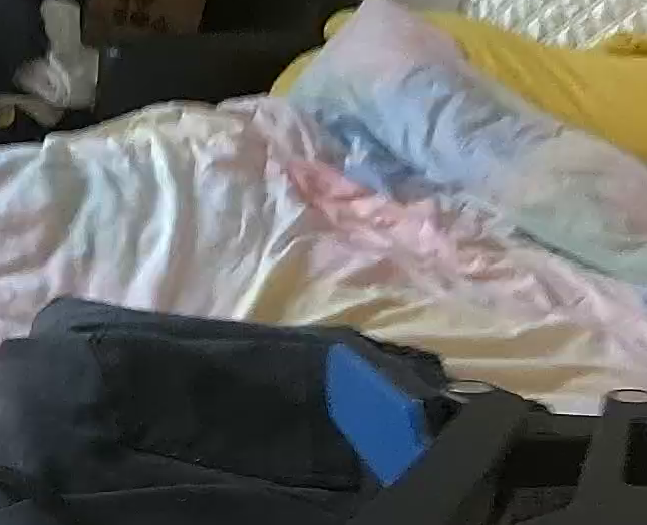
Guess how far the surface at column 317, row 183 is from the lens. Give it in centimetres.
91.2 cm.
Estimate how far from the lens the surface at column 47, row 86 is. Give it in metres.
1.311 m.
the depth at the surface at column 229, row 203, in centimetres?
82.0 cm.
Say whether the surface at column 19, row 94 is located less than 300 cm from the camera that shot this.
Yes.
